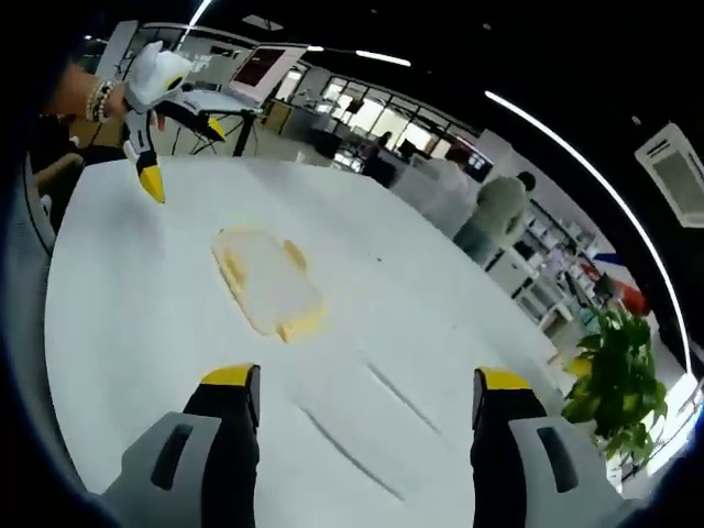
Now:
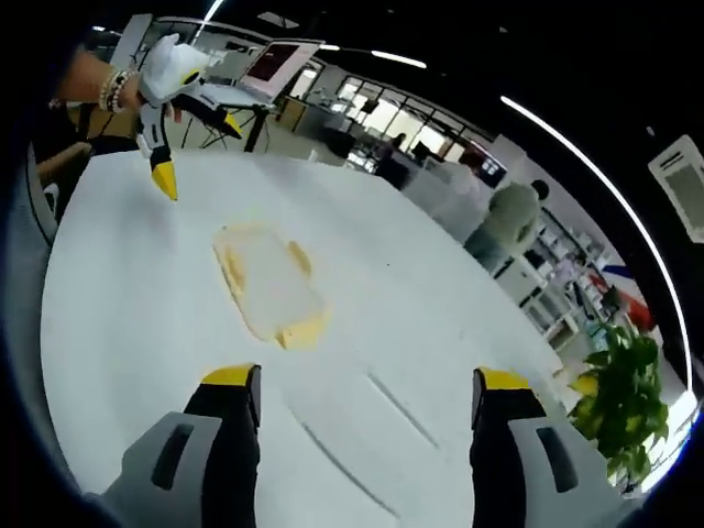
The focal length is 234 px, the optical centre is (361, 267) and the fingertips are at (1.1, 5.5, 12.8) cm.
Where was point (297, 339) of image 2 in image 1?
[297, 332]
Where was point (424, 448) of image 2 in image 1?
[425, 434]
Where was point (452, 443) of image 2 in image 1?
[453, 429]
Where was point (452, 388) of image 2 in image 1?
[451, 379]
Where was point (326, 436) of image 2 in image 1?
[329, 423]
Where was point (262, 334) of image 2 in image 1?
[263, 329]
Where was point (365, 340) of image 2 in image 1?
[363, 333]
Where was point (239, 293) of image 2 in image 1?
[239, 291]
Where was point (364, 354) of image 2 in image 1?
[363, 347]
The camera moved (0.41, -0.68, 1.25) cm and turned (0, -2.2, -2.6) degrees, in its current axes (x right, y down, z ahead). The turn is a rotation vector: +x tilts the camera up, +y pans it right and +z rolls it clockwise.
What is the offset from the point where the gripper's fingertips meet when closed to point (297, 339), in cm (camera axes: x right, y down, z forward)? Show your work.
In image 1: (297, 332)
Lens distortion: small
Without the rotation = (297, 332) rotated by (0, 2.2, 2.6) degrees = (304, 329)
Shift in y = 329 − 339 = -10 px
Pixels from centre = 329 − 267 = 62 px
Depth = (focal length × move down − pixels from centre × move ahead) / shift = (234 × (-0.68) − 62 × 1.25) / (-10) = (-159.12 − 77.5) / (-10) = -236.62 / (-10) = 23.7 cm
Right of the camera ≈ -6.8 cm
Down from the camera ≈ 7.7 cm
Offset = (right, down, depth) − fingertips = (-6.8, 7.7, 23.7) − (1.1, 5.5, 12.8) = (-7.9, 2.2, 10.9) cm
Between the fingers? no
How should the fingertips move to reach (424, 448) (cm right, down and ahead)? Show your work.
In image 1: (425, 434)
Lens distortion: too large to triangulate
Estimated depth ≈ 20.5 cm
Right of the camera ≈ 7.4 cm
Down from the camera ≈ 21.1 cm
Offset = (right, down, depth) − fingertips = (7.4, 21.1, 20.5) − (1.1, 5.5, 12.8) = (6.3, 15.6, 7.7) cm
Between the fingers? no
